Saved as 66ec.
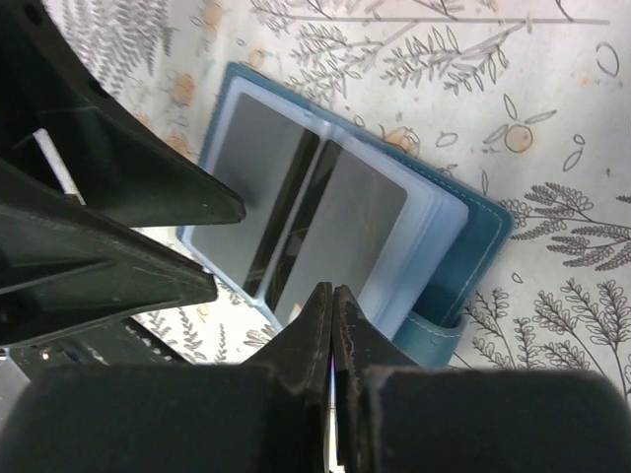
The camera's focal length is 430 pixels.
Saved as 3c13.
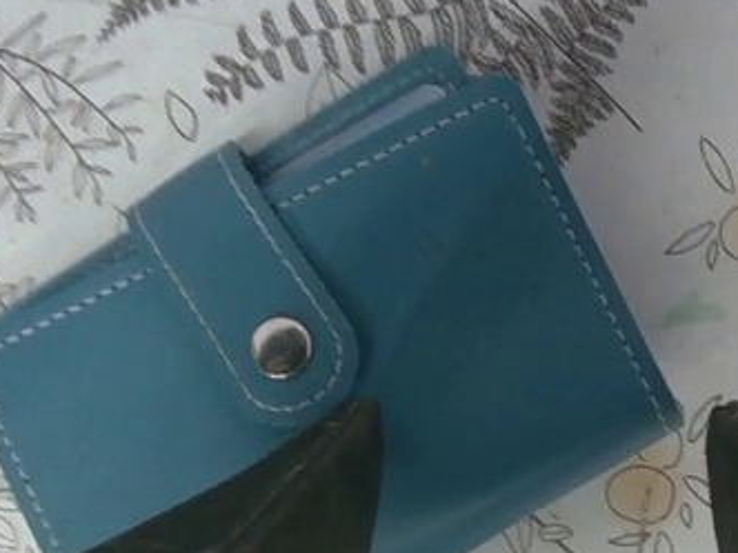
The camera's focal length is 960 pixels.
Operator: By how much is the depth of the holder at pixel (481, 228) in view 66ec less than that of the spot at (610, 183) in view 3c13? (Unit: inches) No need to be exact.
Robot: 1 inch
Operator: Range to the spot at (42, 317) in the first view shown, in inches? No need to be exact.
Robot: 6 inches
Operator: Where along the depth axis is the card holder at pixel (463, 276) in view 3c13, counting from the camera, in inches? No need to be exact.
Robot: 6 inches
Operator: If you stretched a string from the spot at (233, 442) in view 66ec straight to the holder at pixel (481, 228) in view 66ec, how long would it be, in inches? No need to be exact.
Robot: 5 inches
